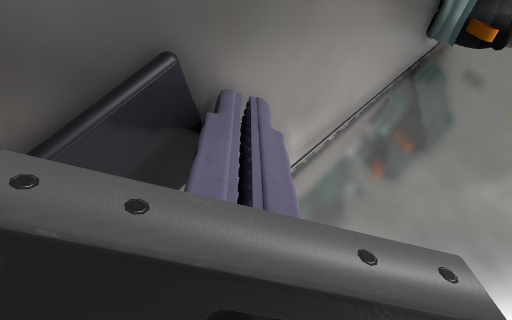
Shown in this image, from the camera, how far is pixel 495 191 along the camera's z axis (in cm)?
36.6

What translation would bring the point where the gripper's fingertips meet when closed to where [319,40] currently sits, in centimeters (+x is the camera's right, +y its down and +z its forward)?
(5.3, -5.8, 5.3)

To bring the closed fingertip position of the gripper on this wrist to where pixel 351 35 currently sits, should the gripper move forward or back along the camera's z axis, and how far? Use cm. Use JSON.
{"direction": "forward", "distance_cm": 9.0}

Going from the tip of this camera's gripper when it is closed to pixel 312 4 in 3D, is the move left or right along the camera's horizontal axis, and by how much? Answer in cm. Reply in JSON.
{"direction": "right", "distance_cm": 4.3}

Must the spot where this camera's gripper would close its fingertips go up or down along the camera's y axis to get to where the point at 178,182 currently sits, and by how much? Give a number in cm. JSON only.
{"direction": "down", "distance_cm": 3.6}

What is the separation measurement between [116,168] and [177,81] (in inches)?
1.70

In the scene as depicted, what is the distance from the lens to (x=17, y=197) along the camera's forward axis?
6.0 centimetres

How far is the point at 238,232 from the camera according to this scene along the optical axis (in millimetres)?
70

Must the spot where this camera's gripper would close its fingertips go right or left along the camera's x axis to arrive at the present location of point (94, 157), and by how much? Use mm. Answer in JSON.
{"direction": "left", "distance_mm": 51}

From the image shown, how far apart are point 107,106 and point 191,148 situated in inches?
2.16

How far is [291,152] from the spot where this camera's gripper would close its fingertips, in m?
0.132

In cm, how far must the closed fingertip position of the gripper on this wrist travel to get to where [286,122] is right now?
8.8

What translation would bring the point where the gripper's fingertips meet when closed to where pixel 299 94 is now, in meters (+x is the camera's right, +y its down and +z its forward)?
(0.042, -0.025, 0.073)

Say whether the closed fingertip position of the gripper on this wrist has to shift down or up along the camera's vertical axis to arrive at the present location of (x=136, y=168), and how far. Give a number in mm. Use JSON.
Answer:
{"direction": "down", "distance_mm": 28}

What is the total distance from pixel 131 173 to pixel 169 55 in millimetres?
53

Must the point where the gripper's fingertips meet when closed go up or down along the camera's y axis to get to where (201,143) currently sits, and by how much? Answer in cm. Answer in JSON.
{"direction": "down", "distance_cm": 1.9}

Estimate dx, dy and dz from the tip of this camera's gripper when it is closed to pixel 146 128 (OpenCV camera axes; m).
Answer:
(-0.036, 0.012, -0.044)

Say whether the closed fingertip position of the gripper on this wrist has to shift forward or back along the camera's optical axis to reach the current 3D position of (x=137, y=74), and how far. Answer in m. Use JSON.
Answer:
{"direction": "back", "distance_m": 0.055}

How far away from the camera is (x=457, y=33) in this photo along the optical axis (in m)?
0.423

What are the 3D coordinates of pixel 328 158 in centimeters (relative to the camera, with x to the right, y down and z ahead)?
(7.5, -0.2, 35.3)
